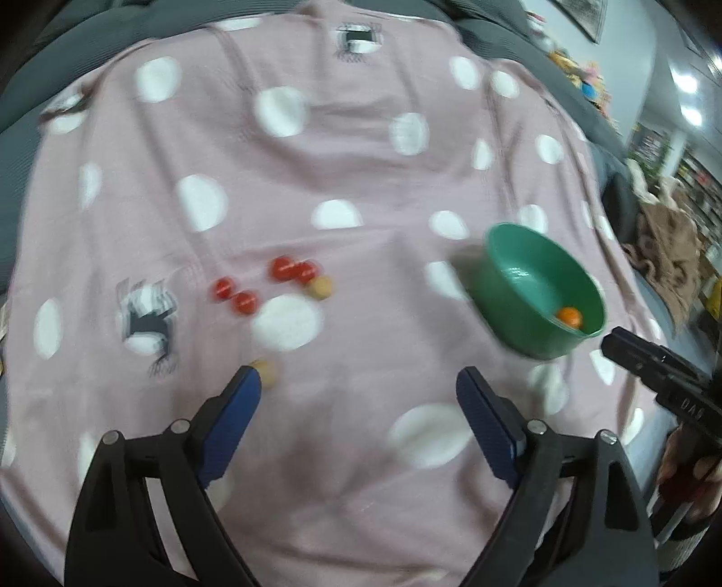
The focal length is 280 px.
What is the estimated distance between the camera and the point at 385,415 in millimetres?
225

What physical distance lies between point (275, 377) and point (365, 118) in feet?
1.152

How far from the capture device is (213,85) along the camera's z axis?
0.778 ft

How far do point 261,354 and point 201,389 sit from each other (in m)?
0.072

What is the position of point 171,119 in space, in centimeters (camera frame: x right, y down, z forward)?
(-23.9, -22.1, 23.3)

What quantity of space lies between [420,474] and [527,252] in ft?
1.201

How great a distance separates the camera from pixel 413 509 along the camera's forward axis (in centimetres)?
15.5

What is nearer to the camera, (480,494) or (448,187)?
(480,494)

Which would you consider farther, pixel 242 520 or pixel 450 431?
pixel 450 431

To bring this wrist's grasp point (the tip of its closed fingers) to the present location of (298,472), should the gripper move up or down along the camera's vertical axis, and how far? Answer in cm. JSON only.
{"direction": "down", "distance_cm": 9.5}

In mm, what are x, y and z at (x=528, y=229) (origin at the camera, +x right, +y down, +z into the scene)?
(256, -102, 361)

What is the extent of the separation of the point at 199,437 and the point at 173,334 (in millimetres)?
196

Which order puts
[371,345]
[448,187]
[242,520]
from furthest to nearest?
[448,187]
[371,345]
[242,520]

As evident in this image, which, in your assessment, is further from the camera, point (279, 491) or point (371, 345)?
point (371, 345)

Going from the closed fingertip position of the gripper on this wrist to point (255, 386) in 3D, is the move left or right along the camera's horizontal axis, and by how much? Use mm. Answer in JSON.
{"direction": "left", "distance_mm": 42}

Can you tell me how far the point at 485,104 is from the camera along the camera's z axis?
1.432ft

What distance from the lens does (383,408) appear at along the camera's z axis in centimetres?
23.0

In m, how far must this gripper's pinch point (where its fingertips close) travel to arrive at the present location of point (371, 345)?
0.149

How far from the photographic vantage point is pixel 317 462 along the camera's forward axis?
0.179 metres

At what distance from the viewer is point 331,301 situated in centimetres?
31.2

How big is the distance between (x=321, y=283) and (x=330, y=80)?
27.5 centimetres

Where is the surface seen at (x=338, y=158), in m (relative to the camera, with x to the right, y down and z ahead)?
(-0.032, -0.193, 0.356)

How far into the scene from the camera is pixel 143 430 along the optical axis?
16.5cm

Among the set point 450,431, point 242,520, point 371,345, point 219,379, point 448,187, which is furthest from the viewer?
point 448,187

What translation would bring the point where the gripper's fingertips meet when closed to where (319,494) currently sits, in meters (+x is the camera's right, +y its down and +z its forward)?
(-0.028, 0.100, 0.020)

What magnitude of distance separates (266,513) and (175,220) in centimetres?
30.5

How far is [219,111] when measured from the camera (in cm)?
26.0
